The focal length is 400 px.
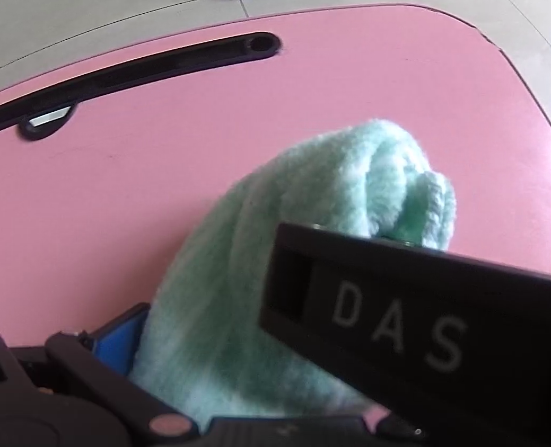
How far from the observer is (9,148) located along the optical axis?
194 mm

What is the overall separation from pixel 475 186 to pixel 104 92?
8.19 inches

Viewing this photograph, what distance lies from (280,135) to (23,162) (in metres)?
0.146

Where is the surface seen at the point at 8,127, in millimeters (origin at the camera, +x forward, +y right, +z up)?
(200, -167, 59)

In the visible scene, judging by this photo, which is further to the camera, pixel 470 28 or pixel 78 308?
pixel 470 28

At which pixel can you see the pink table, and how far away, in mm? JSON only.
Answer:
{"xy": [11, 232], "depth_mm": 173}

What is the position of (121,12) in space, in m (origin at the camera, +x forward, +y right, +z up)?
(0.645, -0.300, 0.406)

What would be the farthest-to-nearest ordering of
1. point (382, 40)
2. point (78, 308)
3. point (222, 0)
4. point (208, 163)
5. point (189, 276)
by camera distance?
point (222, 0) > point (382, 40) > point (208, 163) > point (78, 308) > point (189, 276)

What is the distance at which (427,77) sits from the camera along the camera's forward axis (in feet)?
0.672

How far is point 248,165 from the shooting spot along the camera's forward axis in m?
0.183

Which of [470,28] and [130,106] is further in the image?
[470,28]

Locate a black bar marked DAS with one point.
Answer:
(462, 327)

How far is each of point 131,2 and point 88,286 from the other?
708mm

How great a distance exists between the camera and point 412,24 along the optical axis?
0.738 feet

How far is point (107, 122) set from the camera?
0.647ft

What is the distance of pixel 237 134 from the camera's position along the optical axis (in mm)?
190

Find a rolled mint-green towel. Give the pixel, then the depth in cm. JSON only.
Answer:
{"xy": [304, 189], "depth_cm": 10.1}

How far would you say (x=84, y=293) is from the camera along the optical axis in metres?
0.160

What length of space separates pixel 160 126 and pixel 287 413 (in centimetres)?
15.1

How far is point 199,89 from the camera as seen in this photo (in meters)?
0.203
